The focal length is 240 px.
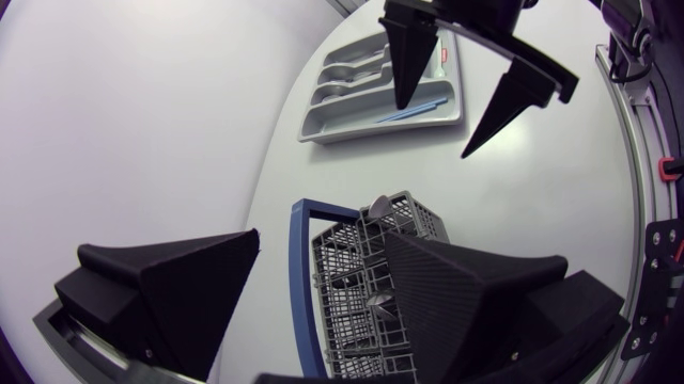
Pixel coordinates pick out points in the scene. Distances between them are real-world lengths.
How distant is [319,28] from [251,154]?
26.87 inches

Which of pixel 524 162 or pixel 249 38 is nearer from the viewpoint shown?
pixel 524 162

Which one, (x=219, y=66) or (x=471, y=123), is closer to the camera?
(x=471, y=123)

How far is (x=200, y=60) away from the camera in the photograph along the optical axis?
23.99 inches

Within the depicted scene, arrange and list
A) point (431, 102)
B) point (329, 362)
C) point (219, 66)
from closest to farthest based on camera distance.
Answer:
1. point (329, 362)
2. point (431, 102)
3. point (219, 66)

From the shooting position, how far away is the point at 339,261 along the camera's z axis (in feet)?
0.93

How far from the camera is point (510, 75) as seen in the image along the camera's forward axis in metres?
0.11

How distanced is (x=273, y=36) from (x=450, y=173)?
0.81 m

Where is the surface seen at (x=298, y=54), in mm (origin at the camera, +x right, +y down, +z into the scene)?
(-134, -482, 889)

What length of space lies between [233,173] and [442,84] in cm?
60.9

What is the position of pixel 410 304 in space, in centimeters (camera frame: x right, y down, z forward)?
(2.7, 4.5, 7.1)

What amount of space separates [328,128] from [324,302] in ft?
1.34

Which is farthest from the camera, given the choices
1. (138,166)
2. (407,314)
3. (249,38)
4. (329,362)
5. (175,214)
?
(249,38)

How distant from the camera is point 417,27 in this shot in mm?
155

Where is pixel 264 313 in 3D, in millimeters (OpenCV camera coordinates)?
(-164, 340, 505)

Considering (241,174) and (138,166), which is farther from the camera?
(241,174)

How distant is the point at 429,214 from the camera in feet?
0.87

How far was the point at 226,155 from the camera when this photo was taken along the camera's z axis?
2.227ft

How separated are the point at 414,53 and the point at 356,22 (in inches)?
26.46

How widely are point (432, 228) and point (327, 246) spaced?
0.13m

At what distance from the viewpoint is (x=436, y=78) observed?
0.36m

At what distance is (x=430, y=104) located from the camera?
1.285 ft

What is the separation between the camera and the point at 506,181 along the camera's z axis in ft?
0.88
